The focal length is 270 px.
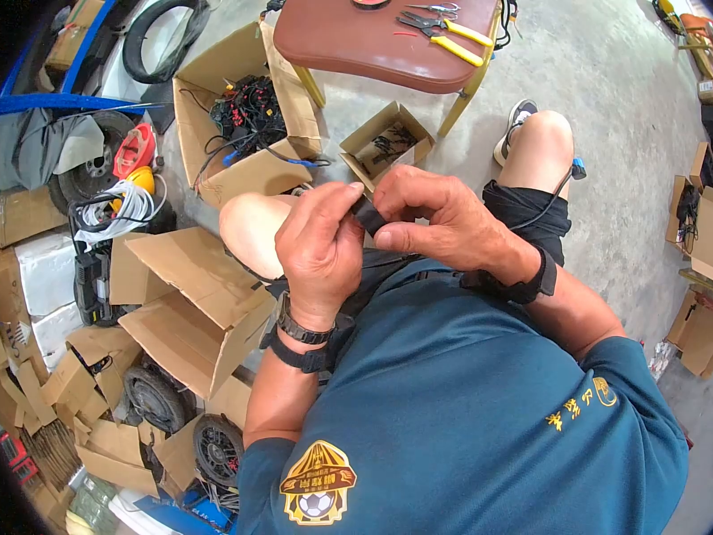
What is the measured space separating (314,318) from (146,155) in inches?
43.61

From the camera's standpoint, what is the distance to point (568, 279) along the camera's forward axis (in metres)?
0.235

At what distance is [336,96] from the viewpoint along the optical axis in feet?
2.511

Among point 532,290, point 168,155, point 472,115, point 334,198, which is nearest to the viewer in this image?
point 334,198

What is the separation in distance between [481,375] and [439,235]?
118mm

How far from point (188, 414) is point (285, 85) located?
1.406 meters

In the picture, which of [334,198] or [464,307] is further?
[464,307]

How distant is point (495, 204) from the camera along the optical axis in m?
0.414

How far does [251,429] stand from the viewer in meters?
0.295

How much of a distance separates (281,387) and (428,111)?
0.825 metres

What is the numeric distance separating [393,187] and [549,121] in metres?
0.344

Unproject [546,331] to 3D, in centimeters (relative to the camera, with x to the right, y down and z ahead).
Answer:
(21.2, 7.2, 24.7)

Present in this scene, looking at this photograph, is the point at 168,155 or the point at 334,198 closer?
the point at 334,198

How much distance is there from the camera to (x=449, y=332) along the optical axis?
24.7cm

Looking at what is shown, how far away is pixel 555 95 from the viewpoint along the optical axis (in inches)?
25.09

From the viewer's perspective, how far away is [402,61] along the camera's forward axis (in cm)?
34.0

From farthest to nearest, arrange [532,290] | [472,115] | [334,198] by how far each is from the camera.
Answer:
[472,115] → [532,290] → [334,198]

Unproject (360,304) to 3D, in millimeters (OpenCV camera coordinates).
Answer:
(6, 56, 416)

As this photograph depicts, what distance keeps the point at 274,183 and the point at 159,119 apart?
0.812 m

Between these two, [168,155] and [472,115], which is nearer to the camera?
[472,115]

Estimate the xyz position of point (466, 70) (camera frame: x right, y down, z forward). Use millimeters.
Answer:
(169, -319, 328)

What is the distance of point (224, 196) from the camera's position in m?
0.649

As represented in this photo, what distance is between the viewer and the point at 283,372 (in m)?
0.288
